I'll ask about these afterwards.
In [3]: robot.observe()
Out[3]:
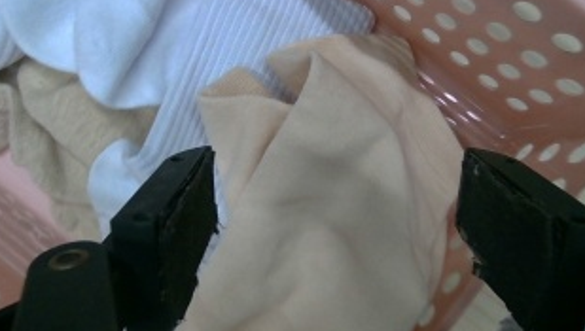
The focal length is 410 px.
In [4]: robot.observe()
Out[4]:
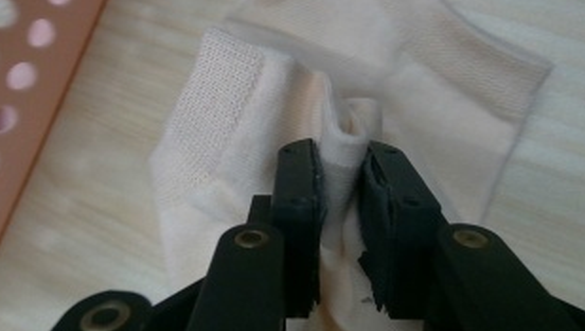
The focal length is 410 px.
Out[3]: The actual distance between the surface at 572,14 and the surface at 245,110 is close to 98 millimetres.
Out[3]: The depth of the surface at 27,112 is 167 millimetres.
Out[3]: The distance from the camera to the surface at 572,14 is 109 millimetres.
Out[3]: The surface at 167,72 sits 159 millimetres from the camera.
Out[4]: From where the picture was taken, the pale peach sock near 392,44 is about 132 millimetres away.
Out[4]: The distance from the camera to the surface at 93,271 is 146 millimetres.
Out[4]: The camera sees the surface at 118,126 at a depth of 148 millimetres.
